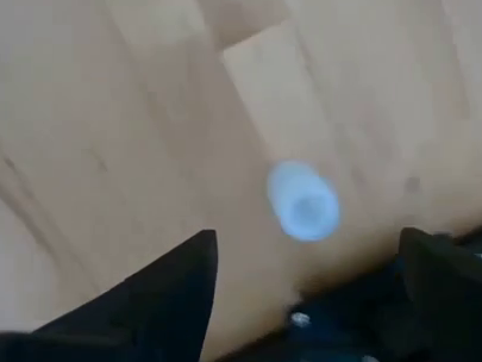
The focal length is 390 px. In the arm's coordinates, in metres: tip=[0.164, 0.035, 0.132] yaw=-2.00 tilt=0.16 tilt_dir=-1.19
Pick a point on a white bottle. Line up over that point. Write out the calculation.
White bottle: pixel (302, 195)
Where the gripper would land: (272, 153)
Offset right in the picture ≈ 0.010 m
Offset up in the picture ≈ -0.012 m
Picture right, in the arm's axes = (cos(yaw), sin(yaw)) = (cos(-2.00), sin(-2.00)) = (-0.416, -0.909)
Picture up, in the arm's axes = (-sin(yaw), cos(yaw)) = (0.909, -0.416)
Move = offset right × picture right + offset up × picture up = 0.010 × (-0.416, -0.909) + (-0.012) × (0.909, -0.416) = (-0.015, -0.004) m
Target = tip + move = (0.164, 0.035) + (-0.015, -0.004) = (0.149, 0.031) m
Distance to move = √((-0.015)² + (-0.004)²) = 0.016 m
Lined up to begin with (within 0.02 m)? 0.016 < 0.02, so yes
